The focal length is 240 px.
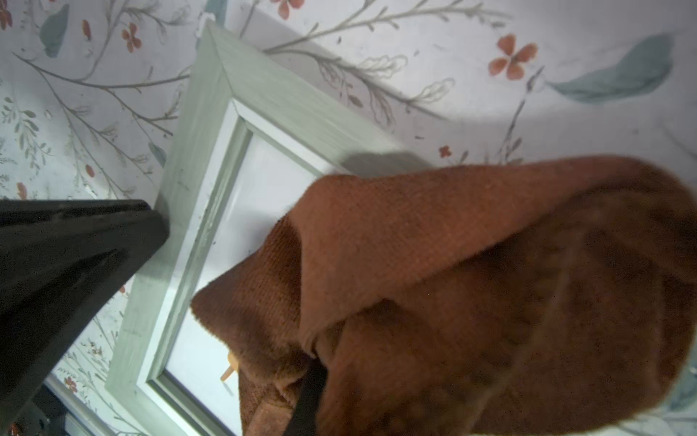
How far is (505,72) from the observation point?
78mm

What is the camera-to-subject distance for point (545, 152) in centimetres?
7.8

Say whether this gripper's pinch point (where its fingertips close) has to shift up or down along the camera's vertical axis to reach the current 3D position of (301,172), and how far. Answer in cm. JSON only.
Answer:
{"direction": "up", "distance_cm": 6.7}

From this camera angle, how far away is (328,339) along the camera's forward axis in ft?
0.227

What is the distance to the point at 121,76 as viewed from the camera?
5.03 inches

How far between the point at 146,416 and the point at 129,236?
0.464 ft

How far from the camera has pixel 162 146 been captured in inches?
5.02

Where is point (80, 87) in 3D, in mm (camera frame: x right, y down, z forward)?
(-151, -67, 139)

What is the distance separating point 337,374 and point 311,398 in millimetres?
11

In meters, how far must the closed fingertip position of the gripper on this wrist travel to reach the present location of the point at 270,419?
0.040

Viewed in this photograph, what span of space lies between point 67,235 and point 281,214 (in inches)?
2.59

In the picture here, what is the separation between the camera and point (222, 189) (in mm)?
112

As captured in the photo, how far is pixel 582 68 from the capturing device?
0.237ft

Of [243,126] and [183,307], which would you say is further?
[183,307]

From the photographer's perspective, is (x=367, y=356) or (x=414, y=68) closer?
(x=367, y=356)

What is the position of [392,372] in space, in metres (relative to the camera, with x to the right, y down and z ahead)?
(0.012, 0.037, 0.061)

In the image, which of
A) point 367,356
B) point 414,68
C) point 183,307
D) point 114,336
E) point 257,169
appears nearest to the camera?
point 367,356

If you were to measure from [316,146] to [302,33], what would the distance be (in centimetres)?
4.3

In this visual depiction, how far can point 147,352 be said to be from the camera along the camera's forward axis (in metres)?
0.145

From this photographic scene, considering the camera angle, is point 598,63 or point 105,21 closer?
point 598,63

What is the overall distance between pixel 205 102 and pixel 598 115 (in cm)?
13.8

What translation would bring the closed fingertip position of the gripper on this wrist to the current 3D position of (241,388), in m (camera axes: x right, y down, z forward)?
(-0.044, 0.018, 0.008)

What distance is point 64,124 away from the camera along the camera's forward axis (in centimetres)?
14.9

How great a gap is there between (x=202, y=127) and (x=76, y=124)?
0.366ft

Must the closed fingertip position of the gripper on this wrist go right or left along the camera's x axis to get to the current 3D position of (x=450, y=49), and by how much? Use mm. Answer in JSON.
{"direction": "right", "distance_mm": 35}

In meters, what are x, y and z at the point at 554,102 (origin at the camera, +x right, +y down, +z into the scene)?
(0.065, -0.032, 0.076)

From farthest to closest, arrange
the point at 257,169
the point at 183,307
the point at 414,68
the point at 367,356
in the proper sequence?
the point at 183,307 > the point at 257,169 > the point at 414,68 > the point at 367,356
